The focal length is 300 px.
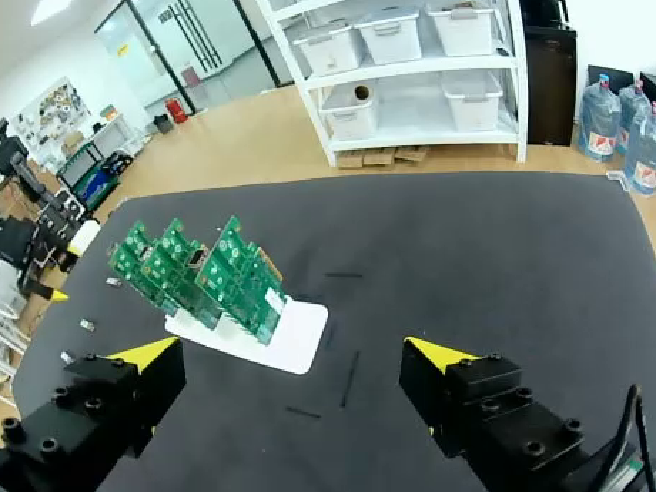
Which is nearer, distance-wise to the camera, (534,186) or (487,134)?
(534,186)

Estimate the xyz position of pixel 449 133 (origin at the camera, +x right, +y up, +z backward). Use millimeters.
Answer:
(646, 578, -1403)

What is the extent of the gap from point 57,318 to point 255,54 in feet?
11.63

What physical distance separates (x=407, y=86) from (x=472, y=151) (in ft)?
2.09

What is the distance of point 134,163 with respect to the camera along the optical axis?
136.41 inches

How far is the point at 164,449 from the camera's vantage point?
0.25m

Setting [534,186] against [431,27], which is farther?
[431,27]

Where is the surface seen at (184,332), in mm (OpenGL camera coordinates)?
(-187, -117, -355)

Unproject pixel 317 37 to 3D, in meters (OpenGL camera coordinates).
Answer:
(-0.030, 0.980, -1.174)

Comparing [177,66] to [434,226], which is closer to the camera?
[434,226]

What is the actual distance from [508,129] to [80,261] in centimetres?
191.0

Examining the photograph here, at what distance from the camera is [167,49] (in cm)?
305.3

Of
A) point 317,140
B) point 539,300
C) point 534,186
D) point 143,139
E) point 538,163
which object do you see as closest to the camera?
point 539,300

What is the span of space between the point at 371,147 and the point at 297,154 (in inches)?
23.30

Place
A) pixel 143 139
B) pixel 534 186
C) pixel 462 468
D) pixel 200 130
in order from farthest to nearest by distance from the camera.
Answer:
pixel 143 139
pixel 200 130
pixel 534 186
pixel 462 468

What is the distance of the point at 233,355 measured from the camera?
0.32 meters

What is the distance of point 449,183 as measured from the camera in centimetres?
38.8

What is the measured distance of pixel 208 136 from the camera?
2.96 metres

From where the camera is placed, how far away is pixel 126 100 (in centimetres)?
364.5

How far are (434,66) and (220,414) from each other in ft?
4.73

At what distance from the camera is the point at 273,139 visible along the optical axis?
92.49 inches

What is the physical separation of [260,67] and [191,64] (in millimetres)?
1051

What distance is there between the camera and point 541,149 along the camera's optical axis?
134.6 centimetres
